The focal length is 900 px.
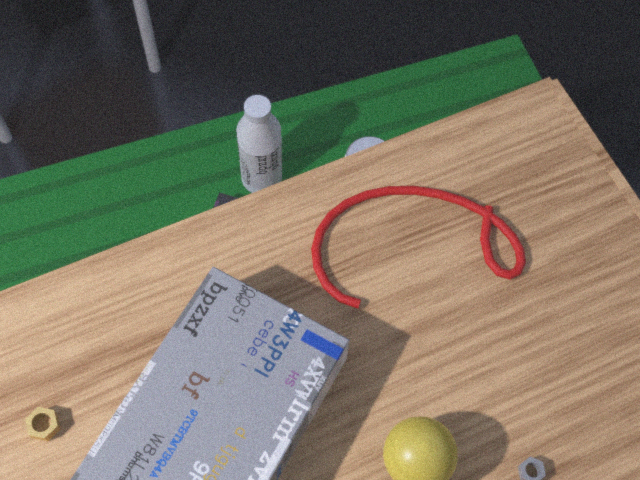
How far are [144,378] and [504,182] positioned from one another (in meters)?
0.259

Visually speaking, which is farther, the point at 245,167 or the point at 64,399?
the point at 245,167

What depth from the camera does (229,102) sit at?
2.115 metres

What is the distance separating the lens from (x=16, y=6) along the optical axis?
7.265 ft

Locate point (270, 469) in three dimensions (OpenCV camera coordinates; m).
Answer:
(-0.025, 0.118, 0.463)

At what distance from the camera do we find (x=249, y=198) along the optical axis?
57.0cm

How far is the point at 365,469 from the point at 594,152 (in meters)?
0.258

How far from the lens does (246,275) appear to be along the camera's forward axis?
0.548m

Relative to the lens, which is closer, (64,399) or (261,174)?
(64,399)

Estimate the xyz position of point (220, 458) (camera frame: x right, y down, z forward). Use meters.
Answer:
(-0.051, 0.113, 0.465)

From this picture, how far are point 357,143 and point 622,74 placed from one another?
138.2 centimetres

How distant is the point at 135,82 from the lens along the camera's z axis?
2131mm

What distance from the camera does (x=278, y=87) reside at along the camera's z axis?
2136 millimetres

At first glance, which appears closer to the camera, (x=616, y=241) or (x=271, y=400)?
(x=271, y=400)

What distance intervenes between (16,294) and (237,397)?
0.158 m

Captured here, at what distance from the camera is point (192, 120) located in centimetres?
209.1

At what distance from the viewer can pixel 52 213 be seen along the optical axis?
1128 millimetres
